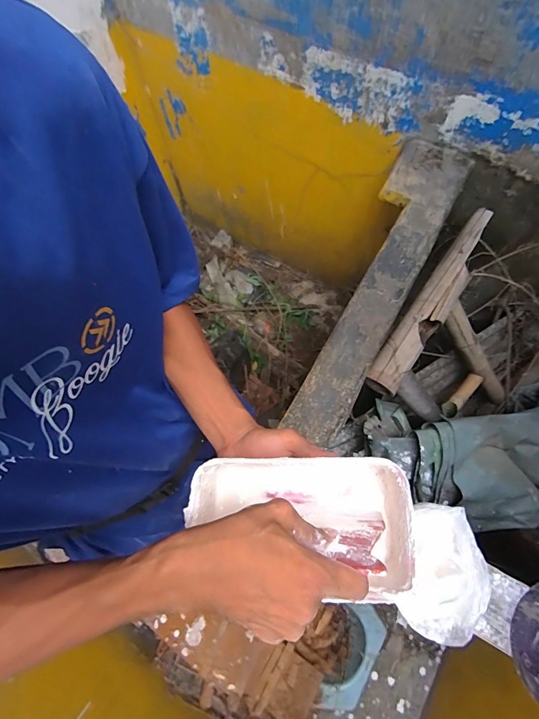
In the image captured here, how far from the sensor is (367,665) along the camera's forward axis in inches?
42.25

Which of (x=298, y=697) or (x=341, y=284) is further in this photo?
(x=341, y=284)

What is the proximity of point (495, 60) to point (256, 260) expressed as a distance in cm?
110.0

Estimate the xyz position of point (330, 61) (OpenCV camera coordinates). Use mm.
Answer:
(133, -646, 780)

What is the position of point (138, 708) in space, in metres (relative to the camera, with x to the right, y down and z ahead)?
(-0.332, 0.882, 0.907)

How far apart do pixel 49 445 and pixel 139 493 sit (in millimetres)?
195

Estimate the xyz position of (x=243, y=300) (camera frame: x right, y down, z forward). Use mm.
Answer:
(-105, -243, 1478)

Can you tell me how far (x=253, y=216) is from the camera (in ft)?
4.662

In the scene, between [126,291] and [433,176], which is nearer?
[126,291]

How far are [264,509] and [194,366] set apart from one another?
0.204 meters

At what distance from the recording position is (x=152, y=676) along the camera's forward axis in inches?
40.94

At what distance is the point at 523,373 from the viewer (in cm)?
117.8

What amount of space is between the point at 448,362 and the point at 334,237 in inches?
22.64

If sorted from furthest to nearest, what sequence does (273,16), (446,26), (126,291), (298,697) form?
(298,697) → (273,16) → (446,26) → (126,291)

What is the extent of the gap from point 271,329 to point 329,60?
34.41 inches

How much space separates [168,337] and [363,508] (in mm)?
282

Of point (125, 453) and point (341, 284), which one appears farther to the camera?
point (341, 284)

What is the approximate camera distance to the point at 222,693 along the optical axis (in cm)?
105.1

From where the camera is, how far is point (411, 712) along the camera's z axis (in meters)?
1.044

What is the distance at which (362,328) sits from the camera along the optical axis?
26.45 inches

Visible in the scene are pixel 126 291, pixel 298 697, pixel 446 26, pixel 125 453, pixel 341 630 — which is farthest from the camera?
pixel 341 630

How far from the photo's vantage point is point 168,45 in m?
0.956

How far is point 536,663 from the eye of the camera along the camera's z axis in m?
0.448
